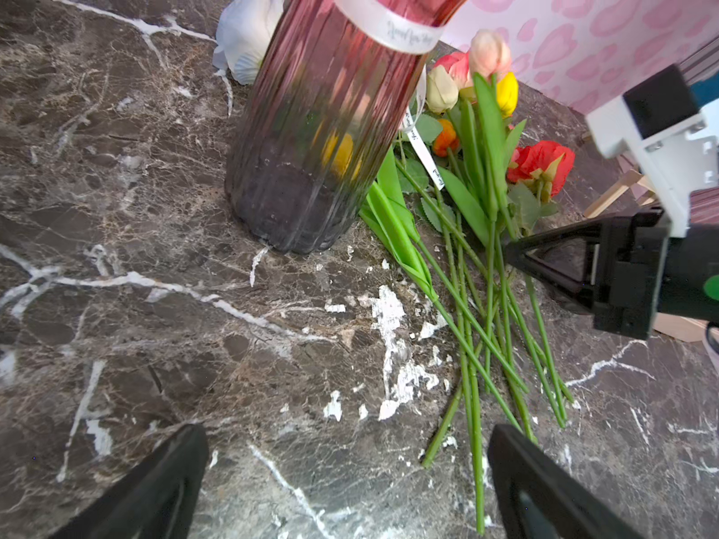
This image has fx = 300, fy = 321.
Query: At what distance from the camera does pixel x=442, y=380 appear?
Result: Looks like 270 millimetres.
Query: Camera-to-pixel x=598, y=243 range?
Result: Roughly 224 millimetres.
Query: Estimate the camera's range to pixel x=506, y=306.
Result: Roughly 296 millimetres from the viewpoint.
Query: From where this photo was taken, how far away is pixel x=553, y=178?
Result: Maybe 404 millimetres.
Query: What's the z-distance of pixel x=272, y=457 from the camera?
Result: About 190 millimetres from the camera.
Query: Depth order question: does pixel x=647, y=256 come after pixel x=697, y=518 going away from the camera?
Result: no
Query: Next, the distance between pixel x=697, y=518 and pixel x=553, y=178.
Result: They're about 405 millimetres apart.
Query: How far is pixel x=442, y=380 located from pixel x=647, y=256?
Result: My estimate is 163 millimetres.
